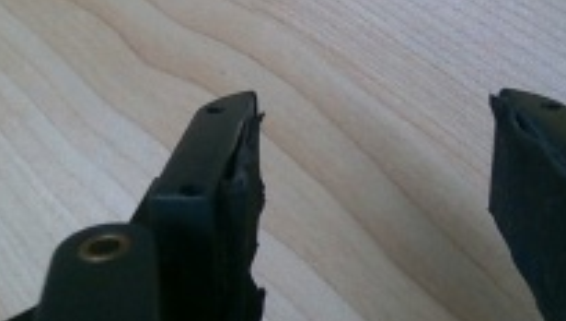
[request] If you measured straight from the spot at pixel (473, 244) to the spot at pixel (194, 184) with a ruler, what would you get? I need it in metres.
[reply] 0.082 metres
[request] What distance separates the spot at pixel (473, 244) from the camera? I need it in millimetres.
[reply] 135 millimetres
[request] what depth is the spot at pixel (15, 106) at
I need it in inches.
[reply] 7.1 inches
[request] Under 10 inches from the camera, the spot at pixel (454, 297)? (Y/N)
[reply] Y
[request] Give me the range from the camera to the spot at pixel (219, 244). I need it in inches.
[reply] 2.9 inches
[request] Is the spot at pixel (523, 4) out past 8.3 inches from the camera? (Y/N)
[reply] N
